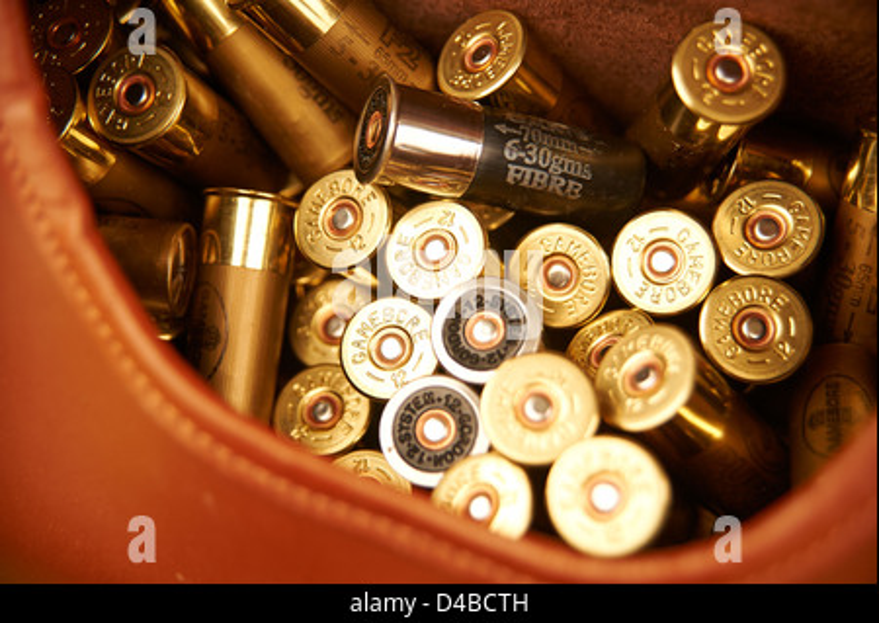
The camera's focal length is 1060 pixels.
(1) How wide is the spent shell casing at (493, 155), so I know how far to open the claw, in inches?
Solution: 0.7 in.
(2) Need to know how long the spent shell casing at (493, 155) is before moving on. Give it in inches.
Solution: 2.3 in.
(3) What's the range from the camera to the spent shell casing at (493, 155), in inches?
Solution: 8.2 in.
